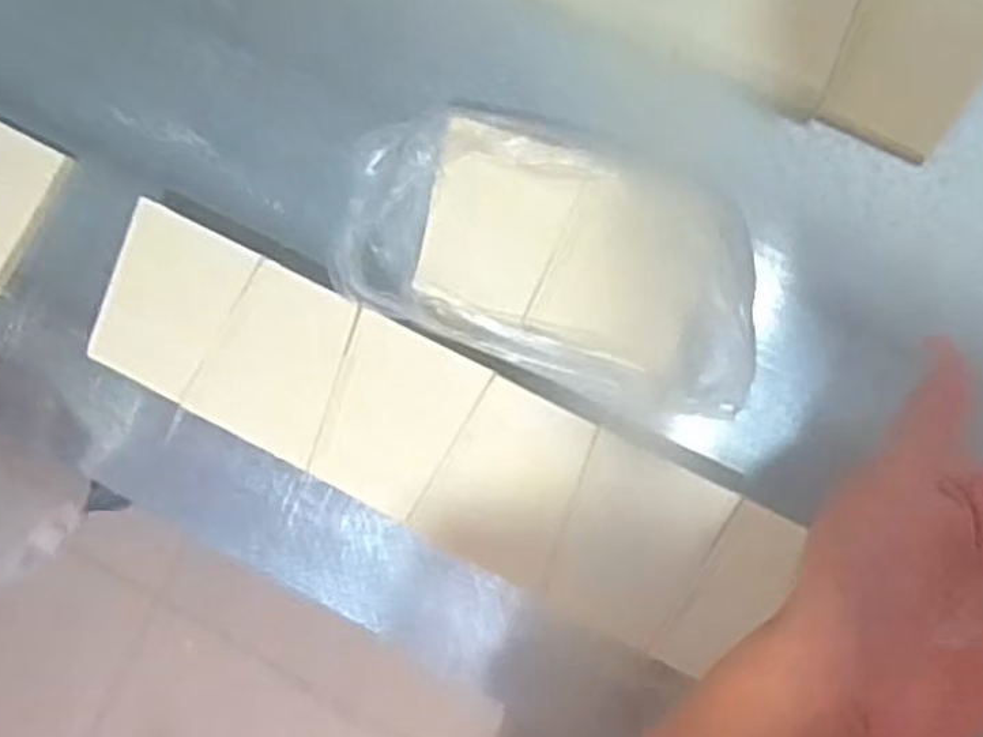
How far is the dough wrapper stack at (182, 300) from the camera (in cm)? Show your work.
Opposite edges: (202, 226), (124, 376)
Real span ~ 10.2 cm
Span in the image = sqrt((202 - 124)**2 + (376 - 226)**2) = 169 px
Focal length ~ 970 px
Distance = focal length * real span / span in the image = 970 * 10.2 / 169 = 58.5 cm
